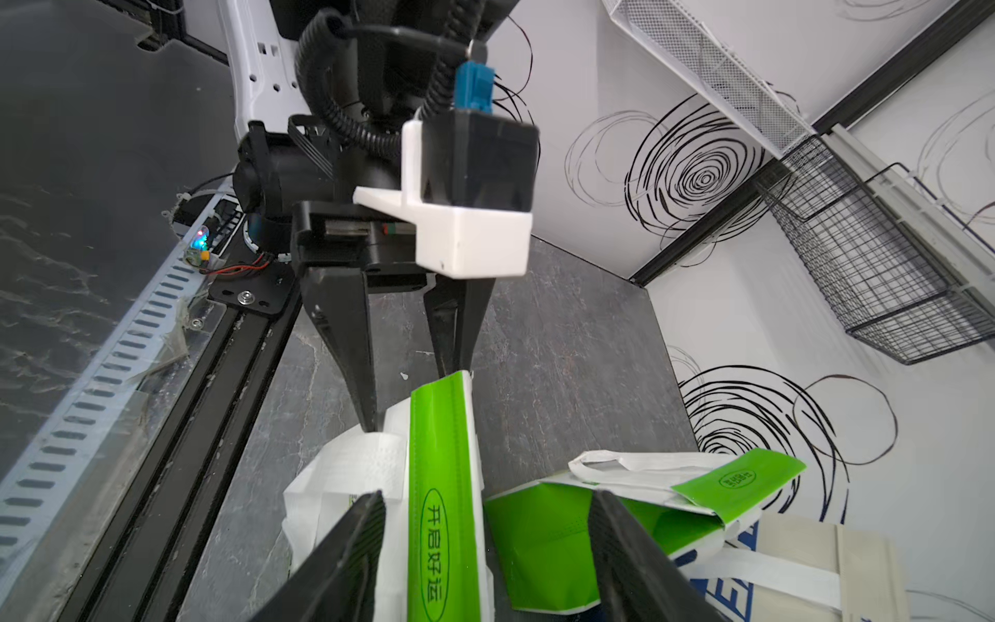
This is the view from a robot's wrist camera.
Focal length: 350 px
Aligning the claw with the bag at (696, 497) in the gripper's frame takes 0.121 meters right and 0.095 meters down.
